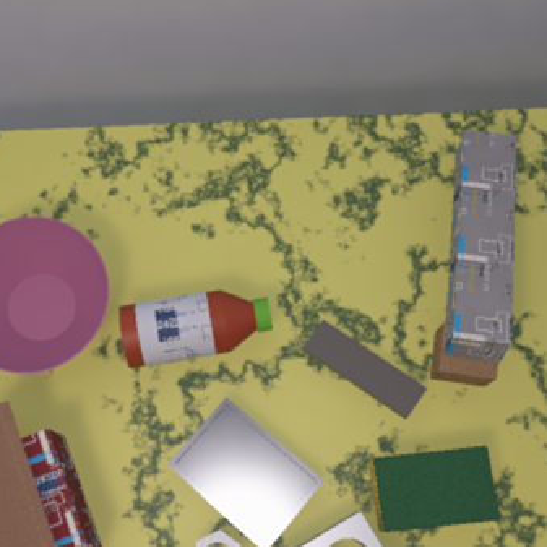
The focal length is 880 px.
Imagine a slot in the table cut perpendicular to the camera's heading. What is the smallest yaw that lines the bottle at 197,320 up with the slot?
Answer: 10 deg
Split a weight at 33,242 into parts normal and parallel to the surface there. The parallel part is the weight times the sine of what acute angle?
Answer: 51 deg
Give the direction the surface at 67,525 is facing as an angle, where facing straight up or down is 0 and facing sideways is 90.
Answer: 0 deg
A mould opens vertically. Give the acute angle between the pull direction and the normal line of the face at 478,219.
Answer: 13 deg
